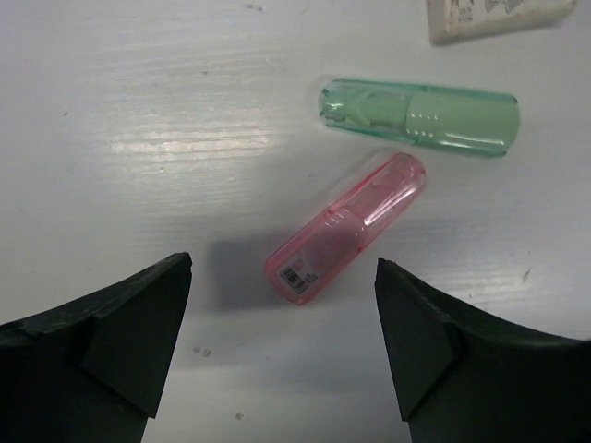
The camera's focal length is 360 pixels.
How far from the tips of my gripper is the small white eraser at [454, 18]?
0.120 meters
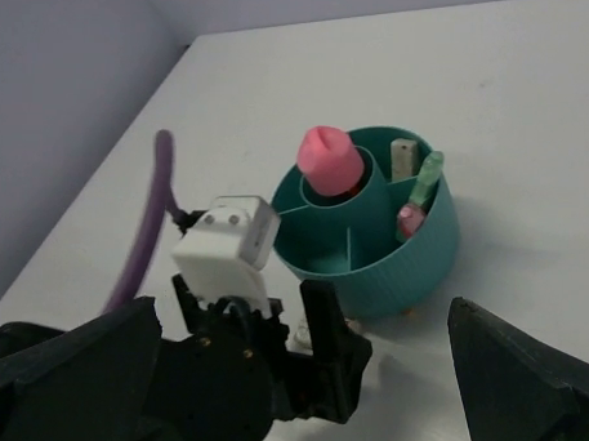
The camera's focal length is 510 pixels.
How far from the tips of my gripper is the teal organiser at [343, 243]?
0.256 meters
